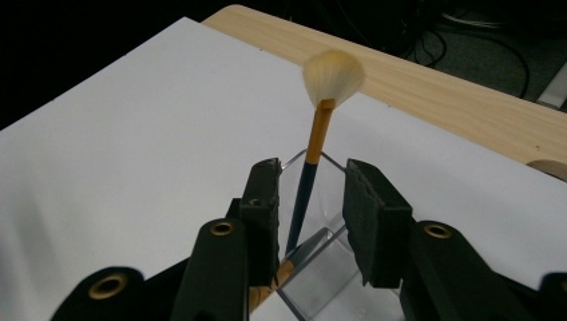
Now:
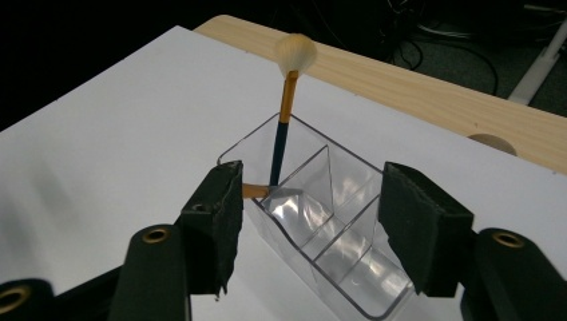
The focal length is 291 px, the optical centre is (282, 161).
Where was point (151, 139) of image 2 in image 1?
[152, 152]
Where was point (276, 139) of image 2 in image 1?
[300, 183]
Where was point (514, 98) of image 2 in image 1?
[547, 96]
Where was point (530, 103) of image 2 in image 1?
[563, 104]
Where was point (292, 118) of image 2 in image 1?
[322, 158]
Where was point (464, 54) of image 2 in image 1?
[492, 46]
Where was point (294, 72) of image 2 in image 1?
[329, 102]
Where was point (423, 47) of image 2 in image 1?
[447, 38]
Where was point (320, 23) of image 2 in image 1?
[337, 11]
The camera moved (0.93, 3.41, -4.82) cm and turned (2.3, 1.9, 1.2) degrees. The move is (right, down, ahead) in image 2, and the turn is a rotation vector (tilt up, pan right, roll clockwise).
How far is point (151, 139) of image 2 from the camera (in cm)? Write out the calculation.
Same point in image 1: (152, 152)
Lens distortion: small
Without the rotation = (152, 152) rotated by (-2.3, -1.9, -1.2) degrees = (140, 167)
Disparity in y = 167 − 139 = 28 px
Pixels from centre = 167 − 161 = 6 px
Depth = (focal length × move down − pixels from centre × move ahead) ÷ disparity = (291 × 3.41 − 6 × (-4.82)) ÷ 28 = (992.31 − (-28.92)) ÷ 28 = 1021.23 ÷ 28 = 36.5 cm
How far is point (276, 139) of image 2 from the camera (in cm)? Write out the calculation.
Same point in image 1: (300, 183)
Lens distortion: small
Without the rotation = (300, 183) rotated by (-2.3, -1.9, -1.2) degrees = (291, 194)
Disparity in y = 194 − 139 = 55 px
Pixels from centre = 194 − 161 = 33 px
Depth = (focal length × move down − pixels from centre × move ahead) ÷ disparity = (291 × 3.41 − 33 × (-4.82)) ÷ 55 = (992.31 − (-159.06)) ÷ 55 = 1151.37 ÷ 55 = 20.9 cm
